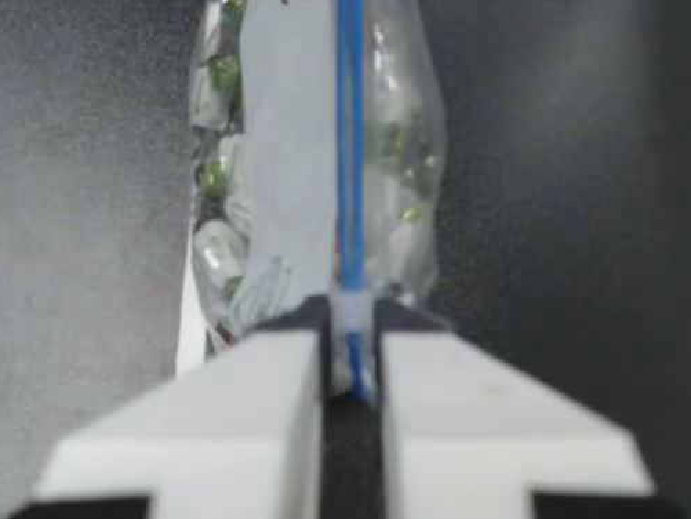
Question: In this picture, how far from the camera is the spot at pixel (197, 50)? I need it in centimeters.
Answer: The spot at pixel (197, 50) sits about 32.9 centimeters away.

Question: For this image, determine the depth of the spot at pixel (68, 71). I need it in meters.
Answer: It's 0.328 meters away.

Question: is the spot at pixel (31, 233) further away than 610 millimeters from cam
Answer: No.

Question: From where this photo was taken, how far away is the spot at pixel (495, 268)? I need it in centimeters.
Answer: Depth: 33.6 centimeters.

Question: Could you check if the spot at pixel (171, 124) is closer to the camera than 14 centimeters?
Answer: No.

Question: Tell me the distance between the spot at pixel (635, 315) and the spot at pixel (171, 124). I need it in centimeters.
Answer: Around 19.1 centimeters, point to point.

